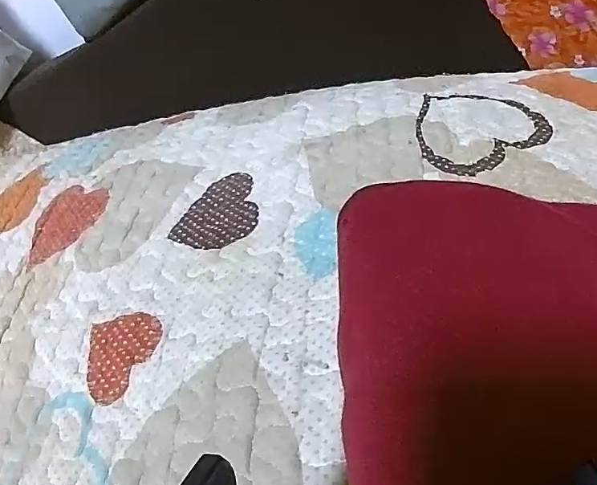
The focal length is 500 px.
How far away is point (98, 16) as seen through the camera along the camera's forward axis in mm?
527

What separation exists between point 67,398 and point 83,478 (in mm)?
59

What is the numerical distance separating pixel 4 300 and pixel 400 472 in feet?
1.181

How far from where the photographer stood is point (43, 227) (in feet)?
1.367

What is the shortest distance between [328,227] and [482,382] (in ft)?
0.595

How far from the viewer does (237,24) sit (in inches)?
19.61

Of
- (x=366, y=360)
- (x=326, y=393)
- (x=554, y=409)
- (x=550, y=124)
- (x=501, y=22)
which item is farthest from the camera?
(x=501, y=22)

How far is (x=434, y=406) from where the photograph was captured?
5.17 inches

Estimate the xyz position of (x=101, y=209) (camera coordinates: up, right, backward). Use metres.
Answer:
(0.034, -0.170, -0.405)

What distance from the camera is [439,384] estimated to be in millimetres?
136

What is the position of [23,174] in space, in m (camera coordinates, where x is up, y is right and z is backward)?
(0.094, -0.328, -0.523)

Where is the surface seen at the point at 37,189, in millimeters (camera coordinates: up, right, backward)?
(68, -279, -477)

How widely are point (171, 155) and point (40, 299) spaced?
17.0 cm

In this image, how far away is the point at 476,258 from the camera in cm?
16.8

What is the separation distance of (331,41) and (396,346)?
1.363 feet

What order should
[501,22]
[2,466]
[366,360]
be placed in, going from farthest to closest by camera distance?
1. [501,22]
2. [2,466]
3. [366,360]

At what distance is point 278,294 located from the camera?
274 mm

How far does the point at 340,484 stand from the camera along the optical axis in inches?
7.03

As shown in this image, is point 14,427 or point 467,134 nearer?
point 14,427

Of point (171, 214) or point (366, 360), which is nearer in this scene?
point (366, 360)

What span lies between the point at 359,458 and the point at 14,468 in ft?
0.755

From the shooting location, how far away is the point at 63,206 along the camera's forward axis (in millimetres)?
431

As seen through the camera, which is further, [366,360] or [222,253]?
[222,253]
